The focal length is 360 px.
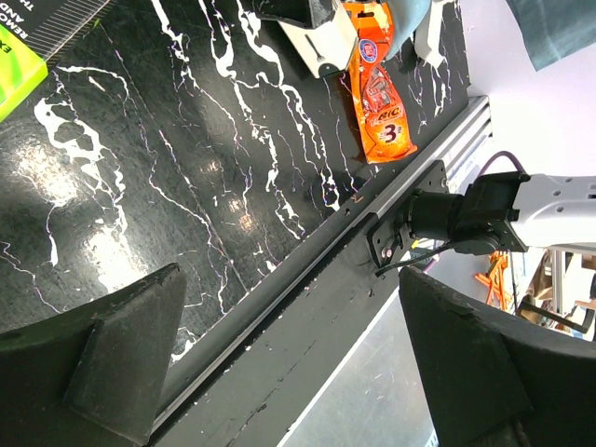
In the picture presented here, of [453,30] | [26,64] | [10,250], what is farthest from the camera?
[453,30]

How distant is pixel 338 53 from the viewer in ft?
1.066

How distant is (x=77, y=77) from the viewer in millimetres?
220

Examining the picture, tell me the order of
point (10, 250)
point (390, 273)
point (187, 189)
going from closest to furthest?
1. point (10, 250)
2. point (187, 189)
3. point (390, 273)

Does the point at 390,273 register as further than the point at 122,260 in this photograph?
Yes

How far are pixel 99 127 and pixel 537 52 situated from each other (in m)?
0.437

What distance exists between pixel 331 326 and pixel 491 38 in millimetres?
528

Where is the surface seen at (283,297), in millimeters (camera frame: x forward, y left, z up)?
(371, 16, -72)

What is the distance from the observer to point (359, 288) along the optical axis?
17.33 inches

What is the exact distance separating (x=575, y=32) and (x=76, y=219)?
18.82 inches

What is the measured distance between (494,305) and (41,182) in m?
0.829

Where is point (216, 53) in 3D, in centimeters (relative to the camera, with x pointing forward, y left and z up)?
(28.1, 6.4, 13.5)

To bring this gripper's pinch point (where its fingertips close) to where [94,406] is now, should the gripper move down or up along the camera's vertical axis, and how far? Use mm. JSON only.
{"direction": "down", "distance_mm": 21}

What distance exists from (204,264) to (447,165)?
43.1 centimetres

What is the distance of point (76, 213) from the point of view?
22.8 centimetres

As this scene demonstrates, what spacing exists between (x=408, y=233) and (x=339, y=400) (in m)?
0.230

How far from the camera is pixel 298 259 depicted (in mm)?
377

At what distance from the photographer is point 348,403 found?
454 millimetres

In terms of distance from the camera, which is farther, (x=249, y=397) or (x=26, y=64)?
(x=249, y=397)

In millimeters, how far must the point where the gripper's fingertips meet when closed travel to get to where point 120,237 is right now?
157

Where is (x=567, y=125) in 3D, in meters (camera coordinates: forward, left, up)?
(0.594, -0.444, 0.168)

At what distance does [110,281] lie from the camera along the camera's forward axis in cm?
24.7

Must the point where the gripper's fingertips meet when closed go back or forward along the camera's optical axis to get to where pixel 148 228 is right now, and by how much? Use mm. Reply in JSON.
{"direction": "forward", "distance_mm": 111}

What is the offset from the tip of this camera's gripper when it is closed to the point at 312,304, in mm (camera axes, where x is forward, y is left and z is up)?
(239, -16, -63)

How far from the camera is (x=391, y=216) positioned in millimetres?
461

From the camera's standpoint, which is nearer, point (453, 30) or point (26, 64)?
point (26, 64)

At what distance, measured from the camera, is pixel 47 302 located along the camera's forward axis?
8.77 inches
